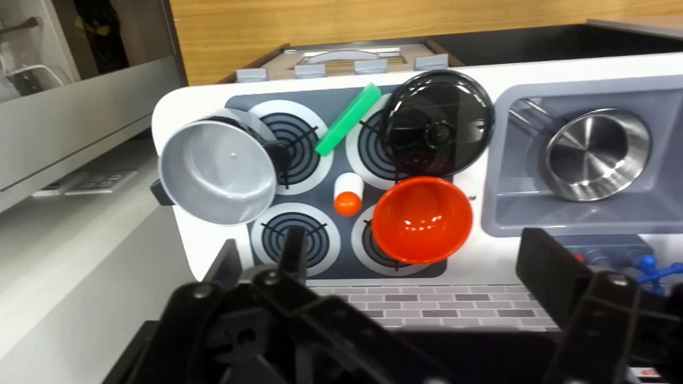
Is it false that the pot at (218, 173) sits left of the photo's centre?
Answer: no
If the image were mistakenly rotated 180 degrees, which side of centre would the steel pan at (597, 154) land on, right or left?
Answer: left
Which direction, right or left, would you tug the sink at (566, 218) to get it nearer the middle of the image?
Answer: left
If you covered the half of the photo that does show the part of the steel pan at (597, 154), which half would stay visible, right or left?
Answer: left
